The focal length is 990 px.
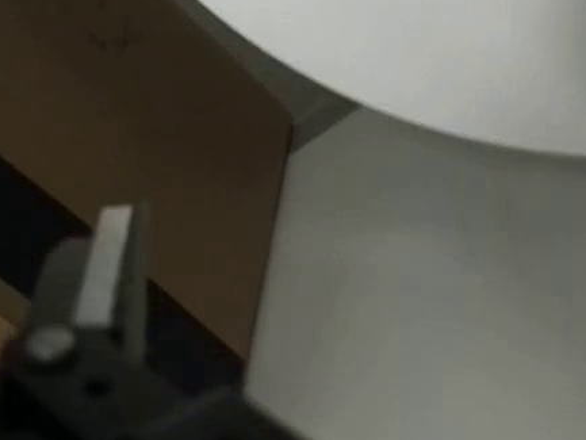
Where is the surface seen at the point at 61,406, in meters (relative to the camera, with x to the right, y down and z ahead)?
(-0.025, 0.020, 0.107)

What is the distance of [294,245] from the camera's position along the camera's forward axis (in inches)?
58.03

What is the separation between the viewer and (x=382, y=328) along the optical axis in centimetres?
115.4

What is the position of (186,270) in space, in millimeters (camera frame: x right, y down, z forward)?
(-137, 62, 1262)

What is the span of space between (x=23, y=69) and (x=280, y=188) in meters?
0.479

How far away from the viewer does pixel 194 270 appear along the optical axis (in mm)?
1277

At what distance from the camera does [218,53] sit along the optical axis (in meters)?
1.623

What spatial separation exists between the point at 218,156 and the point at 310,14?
2.315 ft

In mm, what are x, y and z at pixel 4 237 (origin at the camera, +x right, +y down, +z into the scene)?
(-310, 19, 1053)

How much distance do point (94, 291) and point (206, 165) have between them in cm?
130.4

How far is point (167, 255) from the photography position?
4.099 feet

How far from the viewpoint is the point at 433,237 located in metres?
1.203

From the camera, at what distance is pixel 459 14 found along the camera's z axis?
0.765 meters

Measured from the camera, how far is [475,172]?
121.9cm

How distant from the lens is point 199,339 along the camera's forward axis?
4.023ft
